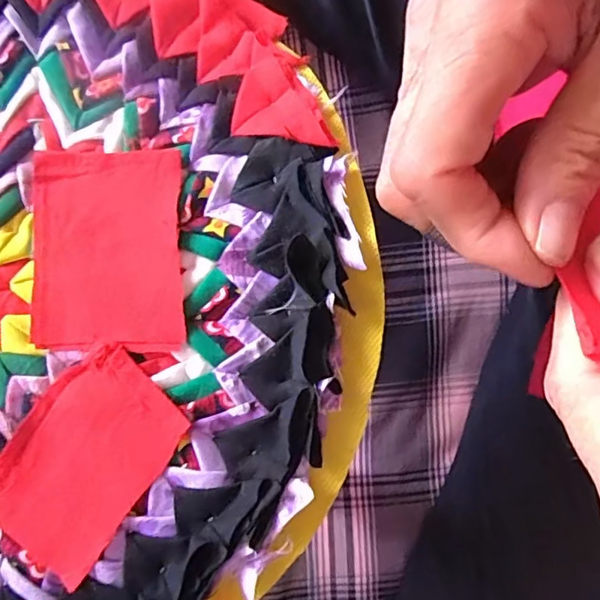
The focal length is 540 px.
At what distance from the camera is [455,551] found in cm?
36.3

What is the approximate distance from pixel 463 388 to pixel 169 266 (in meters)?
0.31

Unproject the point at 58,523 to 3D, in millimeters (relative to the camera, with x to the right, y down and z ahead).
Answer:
(-81, 75, 180)

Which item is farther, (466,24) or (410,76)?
(410,76)

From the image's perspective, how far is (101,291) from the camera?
0.635 ft

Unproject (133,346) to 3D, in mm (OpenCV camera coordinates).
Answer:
(-59, 16, 190)

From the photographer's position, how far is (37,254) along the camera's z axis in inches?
7.77

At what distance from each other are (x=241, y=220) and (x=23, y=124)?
0.312 feet

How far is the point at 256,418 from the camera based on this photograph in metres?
0.19

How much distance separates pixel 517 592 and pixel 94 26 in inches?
15.36

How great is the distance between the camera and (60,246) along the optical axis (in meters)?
0.20

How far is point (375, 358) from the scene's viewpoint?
0.611 feet

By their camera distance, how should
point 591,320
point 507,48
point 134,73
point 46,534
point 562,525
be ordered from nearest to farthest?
1. point 507,48
2. point 591,320
3. point 46,534
4. point 134,73
5. point 562,525

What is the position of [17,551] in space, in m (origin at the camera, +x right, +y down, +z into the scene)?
(-0.093, 0.083, 0.177)

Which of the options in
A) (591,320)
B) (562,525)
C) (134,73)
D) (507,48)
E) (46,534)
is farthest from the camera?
(562,525)

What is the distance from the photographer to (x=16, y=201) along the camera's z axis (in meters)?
0.20

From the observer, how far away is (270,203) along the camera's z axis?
188mm

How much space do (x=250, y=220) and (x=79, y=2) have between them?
11.0 centimetres

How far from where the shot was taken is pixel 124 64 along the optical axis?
0.668ft

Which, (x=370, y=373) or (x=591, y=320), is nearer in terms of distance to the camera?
(x=591, y=320)

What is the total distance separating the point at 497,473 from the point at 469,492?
25mm

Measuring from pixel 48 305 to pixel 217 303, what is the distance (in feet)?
0.20

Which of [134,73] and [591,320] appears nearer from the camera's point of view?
[591,320]
